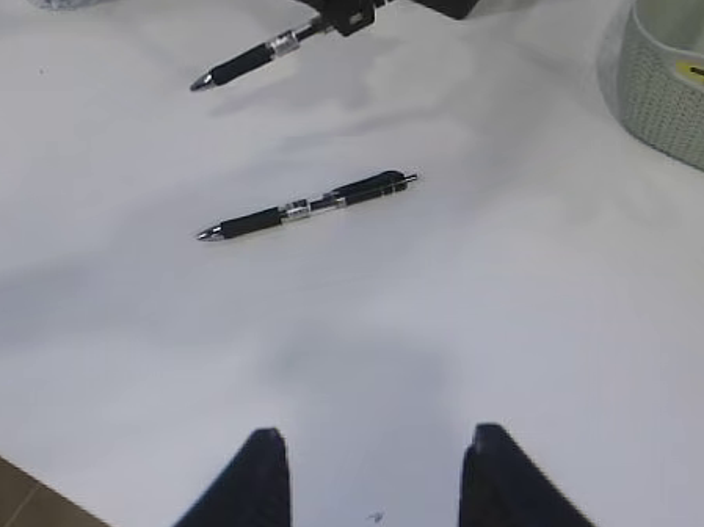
The lateral offset of the pen @ (391, 182) from the gripper fingertips is 0.021 meters to the right.
In the gripper's forward direction, the gap from the tips to the pen @ (391, 182) measures 0.386 meters.
